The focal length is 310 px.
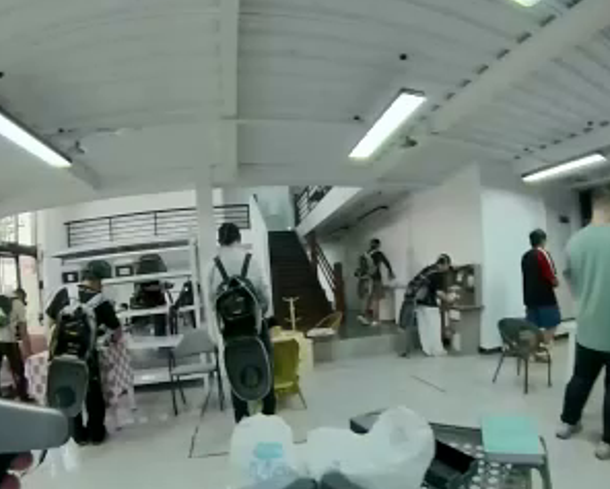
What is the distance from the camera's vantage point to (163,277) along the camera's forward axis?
11.921ft

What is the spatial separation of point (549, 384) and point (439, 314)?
187.4 centimetres

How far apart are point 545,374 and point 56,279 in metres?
6.25

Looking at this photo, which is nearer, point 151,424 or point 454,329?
point 151,424

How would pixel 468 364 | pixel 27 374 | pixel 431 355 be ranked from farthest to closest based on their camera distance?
pixel 431 355 → pixel 468 364 → pixel 27 374

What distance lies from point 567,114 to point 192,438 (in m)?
5.05

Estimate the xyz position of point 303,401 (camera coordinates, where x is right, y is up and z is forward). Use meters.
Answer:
(-0.017, -1.516, 2.778)

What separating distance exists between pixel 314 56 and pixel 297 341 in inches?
92.49

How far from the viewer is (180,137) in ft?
11.26

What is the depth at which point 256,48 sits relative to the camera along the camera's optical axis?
7.467 feet

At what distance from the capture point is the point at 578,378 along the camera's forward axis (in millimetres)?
1569

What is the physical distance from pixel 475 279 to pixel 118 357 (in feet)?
15.22

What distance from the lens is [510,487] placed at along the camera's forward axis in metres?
0.53

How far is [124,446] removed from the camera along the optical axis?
6.675 ft

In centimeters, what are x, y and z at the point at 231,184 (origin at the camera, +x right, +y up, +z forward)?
(-104.2, 87.5, 454.3)

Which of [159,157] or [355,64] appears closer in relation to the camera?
[355,64]

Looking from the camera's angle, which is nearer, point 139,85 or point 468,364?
point 139,85

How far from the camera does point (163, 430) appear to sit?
2.34m

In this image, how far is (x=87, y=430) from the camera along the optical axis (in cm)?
212.0

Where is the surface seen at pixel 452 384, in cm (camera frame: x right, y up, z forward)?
(160.9, -145.3, 292.3)

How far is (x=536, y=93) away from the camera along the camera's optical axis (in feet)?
8.71

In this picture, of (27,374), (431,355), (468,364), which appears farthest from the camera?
(431,355)

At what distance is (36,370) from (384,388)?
343.8 cm
